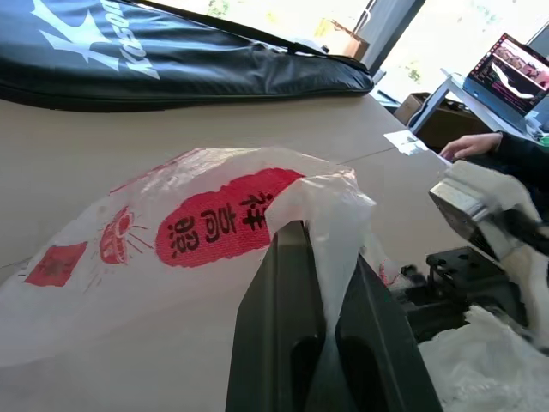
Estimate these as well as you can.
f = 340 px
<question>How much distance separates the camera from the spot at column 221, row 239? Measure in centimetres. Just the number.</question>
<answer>13.2</answer>
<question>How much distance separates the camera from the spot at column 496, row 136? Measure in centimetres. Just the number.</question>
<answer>102.4</answer>
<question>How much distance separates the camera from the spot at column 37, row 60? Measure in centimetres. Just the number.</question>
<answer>33.2</answer>
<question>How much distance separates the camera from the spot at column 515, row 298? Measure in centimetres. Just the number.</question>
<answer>17.4</answer>
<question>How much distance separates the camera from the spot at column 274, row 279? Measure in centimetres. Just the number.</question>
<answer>6.9</answer>
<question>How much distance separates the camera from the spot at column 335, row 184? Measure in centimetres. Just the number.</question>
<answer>8.9</answer>
